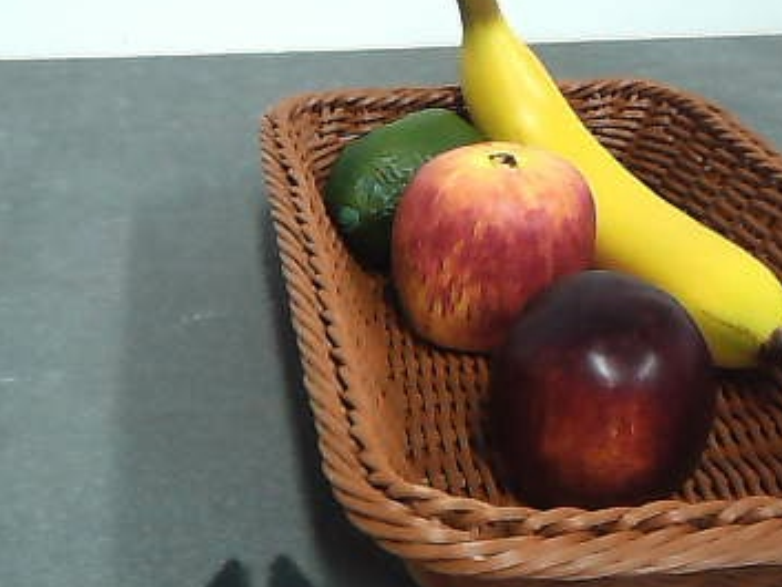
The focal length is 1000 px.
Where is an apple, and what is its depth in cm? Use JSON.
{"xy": [492, 224], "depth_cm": 32.4}
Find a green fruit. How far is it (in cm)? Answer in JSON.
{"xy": [379, 162], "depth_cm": 39.4}
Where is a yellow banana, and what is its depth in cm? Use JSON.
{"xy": [734, 295], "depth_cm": 32.4}
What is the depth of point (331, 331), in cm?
27.9
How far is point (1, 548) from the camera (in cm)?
29.2
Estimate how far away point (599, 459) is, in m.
0.270
